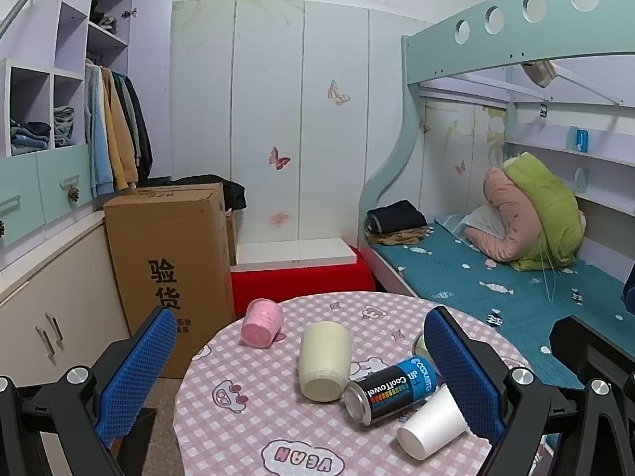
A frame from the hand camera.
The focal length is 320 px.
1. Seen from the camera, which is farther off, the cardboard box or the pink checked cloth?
cardboard box
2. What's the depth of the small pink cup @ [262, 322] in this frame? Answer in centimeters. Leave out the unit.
50.6
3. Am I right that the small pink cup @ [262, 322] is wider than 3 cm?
Yes
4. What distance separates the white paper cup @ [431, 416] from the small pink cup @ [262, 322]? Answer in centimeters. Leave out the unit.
30.7
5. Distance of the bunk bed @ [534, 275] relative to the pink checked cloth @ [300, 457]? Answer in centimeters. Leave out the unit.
151.9
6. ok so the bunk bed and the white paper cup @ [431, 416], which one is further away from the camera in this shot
bunk bed
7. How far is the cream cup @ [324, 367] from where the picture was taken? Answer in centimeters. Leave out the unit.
38.3
